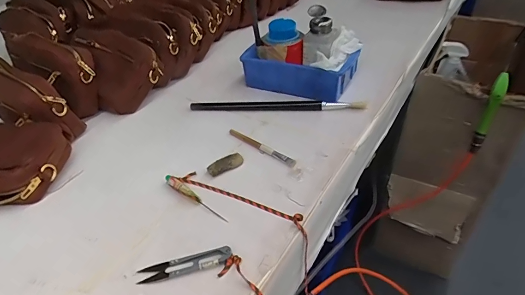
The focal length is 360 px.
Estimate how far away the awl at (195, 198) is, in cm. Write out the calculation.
Opposite edges: (165, 179), (228, 221)
Real span parallel to the image plane ≈ 9.7 cm
Apparent span = sqrt((228 - 165)^2 + (221 - 179)^2) = 76 px
Distance from the camera = focal length * real span / apparent span = 360 * 9.7 / 76 = 45.9 cm
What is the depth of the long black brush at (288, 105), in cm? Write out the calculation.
Opposite edges: (189, 105), (367, 105)
Real span parallel to the image plane ≈ 30.2 cm
Apparent span = 367 - 189 = 178 px
Distance from the camera = focal length * real span / apparent span = 360 * 30.2 / 178 = 61.1 cm
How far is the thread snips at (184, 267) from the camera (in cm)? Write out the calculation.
Opposite edges: (137, 282), (230, 257)
Real span parallel to the image plane ≈ 10.3 cm
Apparent span = sqrt((230 - 137)^2 + (282 - 257)^2) = 96 px
Distance from the camera = focal length * real span / apparent span = 360 * 10.3 / 96 = 38.6 cm
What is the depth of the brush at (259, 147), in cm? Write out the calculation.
Opposite edges: (229, 130), (295, 165)
Real span parallel to the image plane ≈ 11.2 cm
Apparent span = sqrt((295 - 229)^2 + (165 - 130)^2) = 75 px
Distance from the camera = focal length * real span / apparent span = 360 * 11.2 / 75 = 53.8 cm
